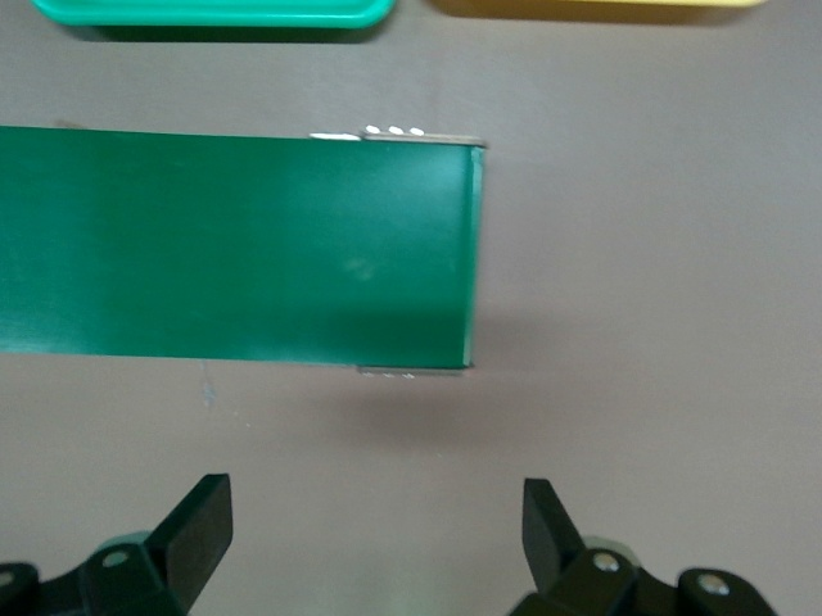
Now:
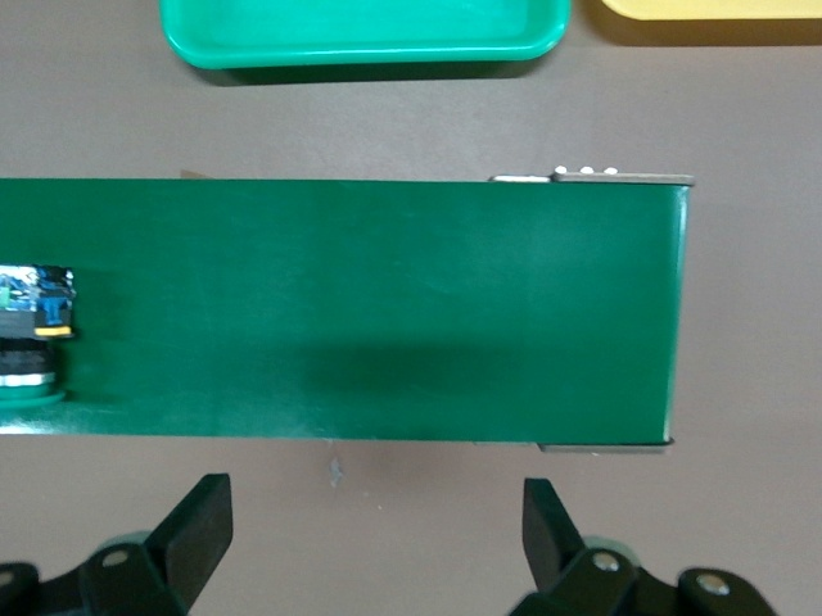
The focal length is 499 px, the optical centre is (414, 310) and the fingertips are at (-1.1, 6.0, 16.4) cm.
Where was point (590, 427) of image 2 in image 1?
[398, 353]
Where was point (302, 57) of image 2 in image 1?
[155, 17]
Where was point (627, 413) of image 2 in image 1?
[431, 342]
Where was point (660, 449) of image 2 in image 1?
[461, 372]
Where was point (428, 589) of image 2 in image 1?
[294, 498]
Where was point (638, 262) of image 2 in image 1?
[437, 211]
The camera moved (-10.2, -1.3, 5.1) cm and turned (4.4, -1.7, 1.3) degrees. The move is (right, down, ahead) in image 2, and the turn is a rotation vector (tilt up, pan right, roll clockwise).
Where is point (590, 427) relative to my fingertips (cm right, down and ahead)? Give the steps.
In image 1: (398, 353)
Lens distortion: small
With the camera's turn undone = (398, 353) rotated by (-4.4, 1.7, -1.3) degrees = (414, 392)
Parallax in x = 414 - 590 = -176 px
Pixels from centre = 414 - 414 = 0 px
Depth = (focal length * move right - pixels from centre * move ahead) / parallax = (499 * (-10.2) - 0 * 5.1) / (-176) = (-5089.8 - 0) / (-176) = -5089.8 / (-176) = 28.9 cm
Right of the camera ~ 10.3 cm
Down from the camera ~ 6.9 cm
From the fingertips = (right, down, depth) - fingertips = (10.3, 6.9, 28.9) - (-1.1, 6.0, 16.4) = (11.4, 0.9, 12.5) cm
Between the fingers? no
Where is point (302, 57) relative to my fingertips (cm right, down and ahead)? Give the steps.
In image 1: (155, 17)
Lens distortion: small
With the camera's turn undone = (155, 17) rotated by (-4.4, 1.7, -1.3) degrees = (178, 76)
Parallax in x = 178 - 302 = -124 px
Pixels from centre = 178 - 414 = -236 px
Depth = (focal length * move right - pixels from centre * move ahead) / parallax = (499 * (-10.2) - (-236) * 5.1) / (-124) = (-5089.8 - (-1203.6)) / (-124) = -3886.2 / (-124) = 31.3 cm
Right of the camera ~ -7.1 cm
Down from the camera ~ -16.0 cm
From the fingertips = (right, down, depth) - fingertips = (-7.1, -16.0, 31.3) - (-1.1, 6.0, 16.4) = (-6.0, -22.0, 14.9) cm
Between the fingers? no
